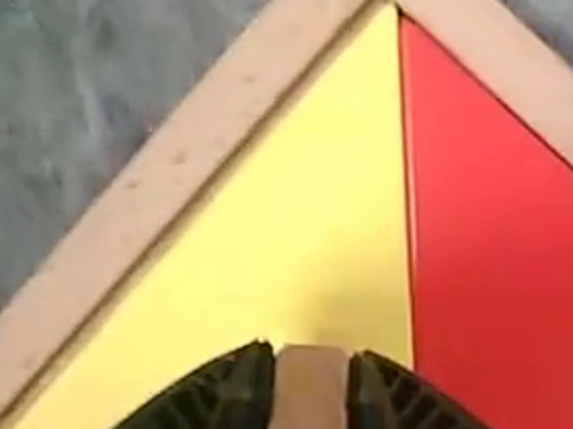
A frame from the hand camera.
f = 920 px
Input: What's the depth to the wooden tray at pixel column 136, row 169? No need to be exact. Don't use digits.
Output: Five inches
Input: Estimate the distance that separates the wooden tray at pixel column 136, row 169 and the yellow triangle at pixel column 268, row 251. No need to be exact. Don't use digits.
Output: One inch
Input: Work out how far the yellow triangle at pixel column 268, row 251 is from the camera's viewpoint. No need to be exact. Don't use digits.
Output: Five inches
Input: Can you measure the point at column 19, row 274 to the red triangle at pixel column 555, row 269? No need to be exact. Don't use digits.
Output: Three inches
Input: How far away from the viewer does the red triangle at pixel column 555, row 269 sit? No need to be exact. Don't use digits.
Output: Five inches
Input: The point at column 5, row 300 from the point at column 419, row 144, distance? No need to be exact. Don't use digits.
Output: Three inches
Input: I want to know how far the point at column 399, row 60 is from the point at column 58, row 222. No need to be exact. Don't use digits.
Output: Two inches
